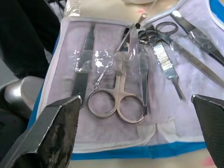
Question: Tell me: the instruments near [121, 89] or the spot at [147, 53], which is nearer the camera?
(1) the spot at [147, 53] (2) the instruments near [121, 89]
Answer: (2) the instruments near [121, 89]

Question: The spot at [98, 84] — depth?
(1) 8.0 cm (2) 14.0 cm
Answer: (2) 14.0 cm

Question: Does the spot at [83, 33] sit beyond the 9 cm mark from the camera?
(1) No (2) Yes
Answer: (2) Yes

Question: Quick one: depth of the spot at [136, 83]?
(1) 13.5 cm (2) 19.9 cm
Answer: (1) 13.5 cm

Question: How much distance lies between the instruments near [121, 89] and the spot at [83, 33], point to point?
(1) 6.5 cm (2) 2.9 cm (3) 4.3 cm (4) 9.8 cm
Answer: (4) 9.8 cm

